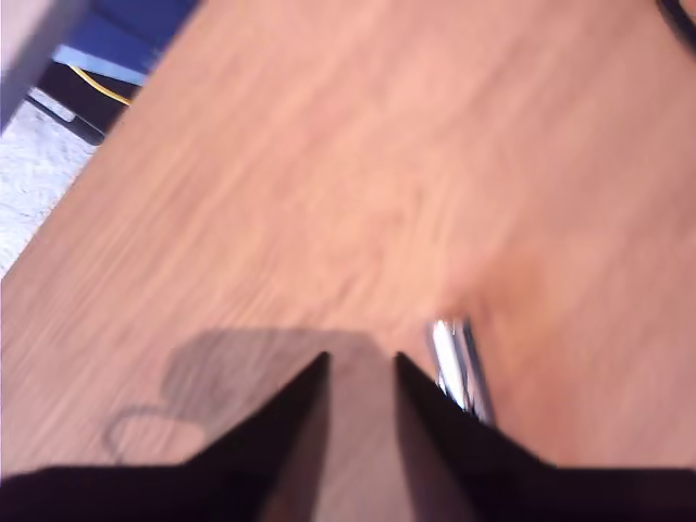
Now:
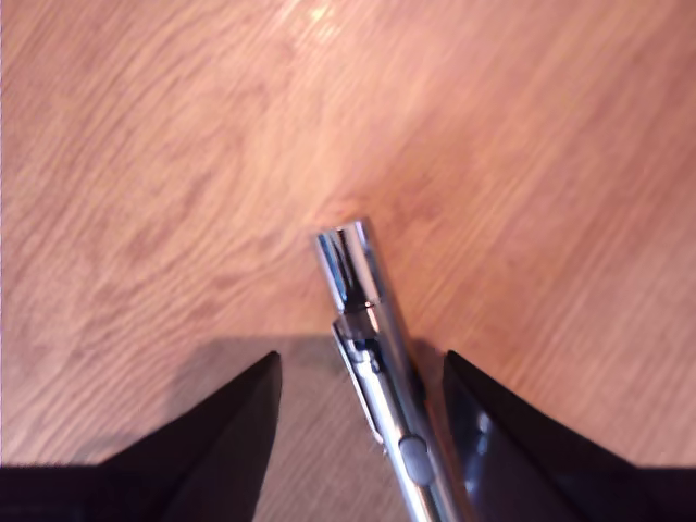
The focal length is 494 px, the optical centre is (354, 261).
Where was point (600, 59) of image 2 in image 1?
[634, 209]
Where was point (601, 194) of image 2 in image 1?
[628, 301]
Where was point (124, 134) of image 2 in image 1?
[303, 248]
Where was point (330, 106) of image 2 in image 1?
[445, 233]
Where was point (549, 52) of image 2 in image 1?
[599, 204]
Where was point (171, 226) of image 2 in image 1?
[328, 311]
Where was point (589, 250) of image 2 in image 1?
[617, 340]
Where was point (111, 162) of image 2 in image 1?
[292, 266]
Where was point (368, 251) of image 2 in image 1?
[468, 339]
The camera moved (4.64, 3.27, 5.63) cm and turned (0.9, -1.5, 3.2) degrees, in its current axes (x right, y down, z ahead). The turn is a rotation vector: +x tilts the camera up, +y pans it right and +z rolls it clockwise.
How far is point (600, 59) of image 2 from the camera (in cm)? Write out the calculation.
In image 1: (634, 209)
Lens distortion: small
With the camera's turn undone = (634, 209) rotated by (-0.9, 1.5, -3.2) degrees = (648, 200)
Disparity in y = 200 − 59 = 141 px
Pixels from centre = 200 − 261 = -61 px
Depth = (focal length × move down − pixels from centre × move ahead) / disparity = (494 × 3.27 − (-61) × 5.63) / 141 = (1615.38 − (-343.43)) / 141 = 1958.81 / 141 = 13.9 cm
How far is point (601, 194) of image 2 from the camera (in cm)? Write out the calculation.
In image 1: (628, 301)
Lens distortion: small
With the camera's turn undone = (628, 301) rotated by (-0.9, 1.5, -3.2) degrees = (648, 293)
Disparity in y = 293 − 194 = 99 px
Pixels from centre = 293 − 261 = 32 px
Depth = (focal length × move down − pixels from centre × move ahead) / disparity = (494 × 3.27 − 32 × 5.63) / 99 = (1615.38 − 180.16) / 99 = 1435.22 / 99 = 14.5 cm
